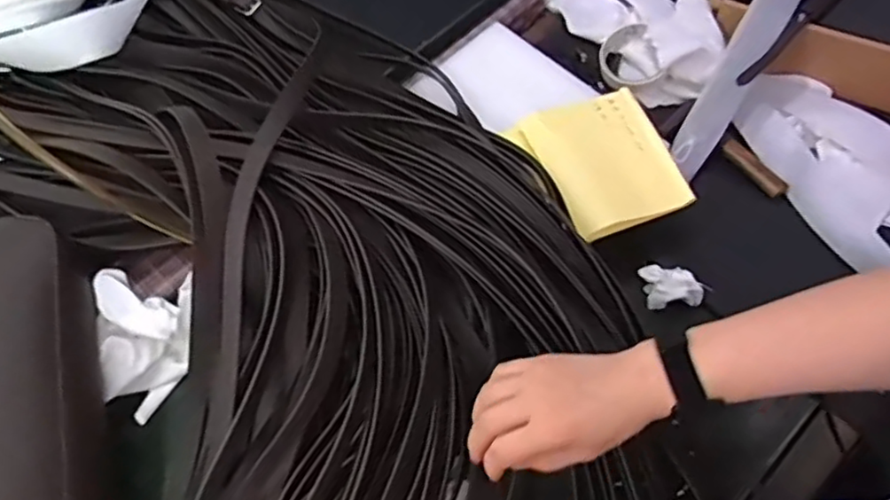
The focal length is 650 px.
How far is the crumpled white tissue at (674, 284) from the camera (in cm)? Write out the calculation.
Opposite edges: (645, 294), (710, 288)
Real size ≈ 6.7 cm
Size in pixels = √((710 − 645)² + (294 − 288)²) = 65 px
Distance = focal length × real size ÷ size in pixels = 650 × 6.7 ÷ 65 = 67.0 cm
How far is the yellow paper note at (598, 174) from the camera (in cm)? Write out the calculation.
Opposite edges: (560, 106), (639, 225)
Real size ≈ 14.7 cm
Size in pixels = √((639 − 560)² + (225 − 106)²) = 143 px
Distance = focal length × real size ÷ size in pixels = 650 × 14.7 ÷ 143 = 66.8 cm
